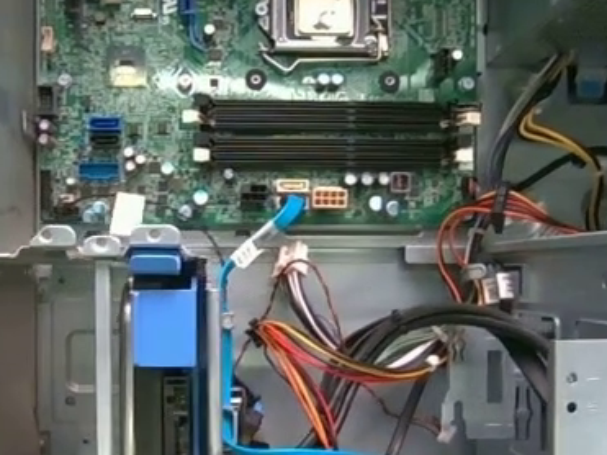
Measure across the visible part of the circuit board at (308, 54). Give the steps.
Real span ≈ 24.6 cm
Edge pixels: (40, 52), (475, 56)
Span in the image = √((475 − 40)² + (56 − 52)²) = 435 px
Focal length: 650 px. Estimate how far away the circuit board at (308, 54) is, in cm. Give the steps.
Distance from the camera = focal length × real span ÷ span in the image = 650 × 24.6 ÷ 435 = 36.8 cm
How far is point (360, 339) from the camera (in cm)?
33.2
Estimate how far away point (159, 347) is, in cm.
22.3
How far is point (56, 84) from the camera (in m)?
0.358
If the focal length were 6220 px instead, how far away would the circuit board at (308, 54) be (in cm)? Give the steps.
Distance from the camera = focal length × real span ÷ span in the image = 6220 × 24.6 ÷ 435 = 351.8 cm
